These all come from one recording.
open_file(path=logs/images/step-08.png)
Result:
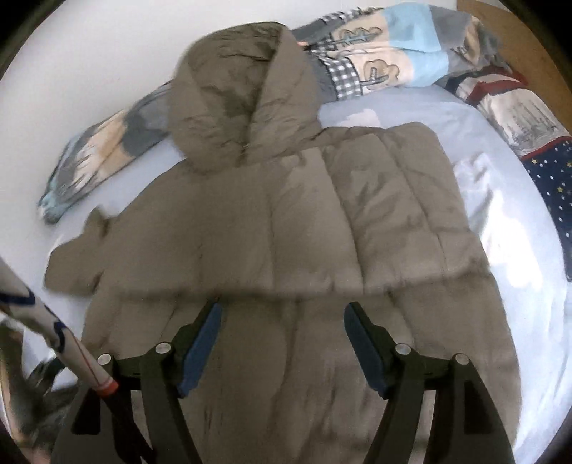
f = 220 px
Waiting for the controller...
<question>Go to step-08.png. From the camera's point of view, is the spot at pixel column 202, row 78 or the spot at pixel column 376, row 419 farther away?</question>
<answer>spot at pixel column 202, row 78</answer>
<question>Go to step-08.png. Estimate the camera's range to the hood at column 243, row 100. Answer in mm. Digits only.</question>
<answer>323</answer>
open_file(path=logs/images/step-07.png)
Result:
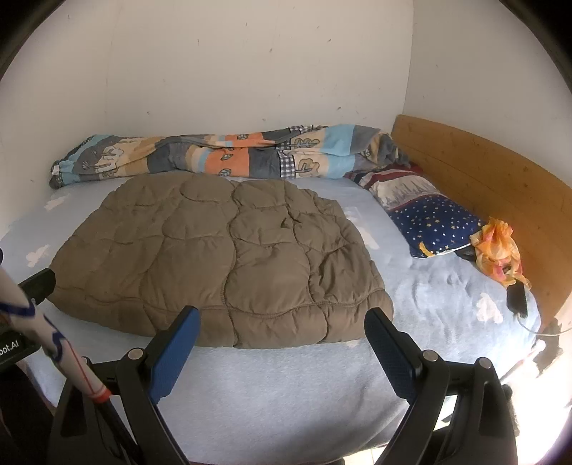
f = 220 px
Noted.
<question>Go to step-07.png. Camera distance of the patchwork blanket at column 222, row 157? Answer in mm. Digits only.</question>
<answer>759</answer>
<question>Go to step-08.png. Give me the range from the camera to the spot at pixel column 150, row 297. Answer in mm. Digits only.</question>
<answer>207</answer>
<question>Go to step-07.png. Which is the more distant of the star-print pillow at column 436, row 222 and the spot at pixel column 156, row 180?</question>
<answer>star-print pillow at column 436, row 222</answer>
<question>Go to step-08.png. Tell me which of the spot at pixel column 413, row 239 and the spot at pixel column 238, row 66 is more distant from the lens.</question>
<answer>spot at pixel column 238, row 66</answer>
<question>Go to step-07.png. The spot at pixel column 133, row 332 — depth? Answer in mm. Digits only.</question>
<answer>213</answer>
